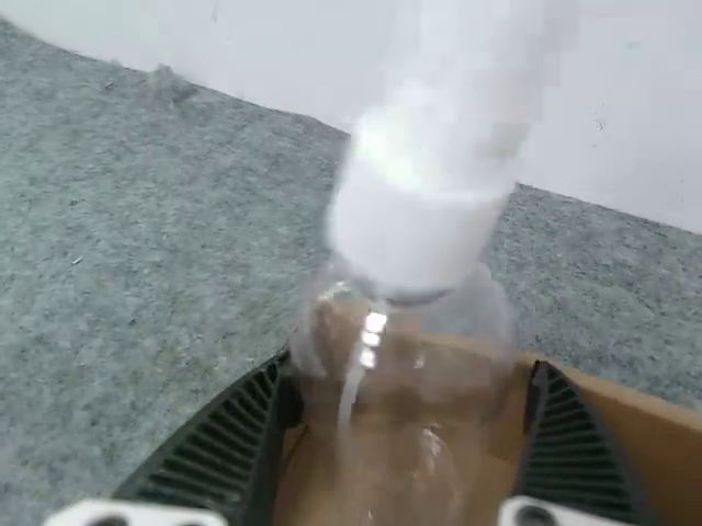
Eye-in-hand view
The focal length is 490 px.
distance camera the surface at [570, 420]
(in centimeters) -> 9.9 centimeters.
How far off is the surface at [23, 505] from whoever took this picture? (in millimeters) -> 181 millimeters.
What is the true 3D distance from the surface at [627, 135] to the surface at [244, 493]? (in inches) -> 10.8 inches.
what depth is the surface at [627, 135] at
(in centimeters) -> 27.2 centimeters.
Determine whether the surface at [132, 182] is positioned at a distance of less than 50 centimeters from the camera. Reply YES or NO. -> YES.
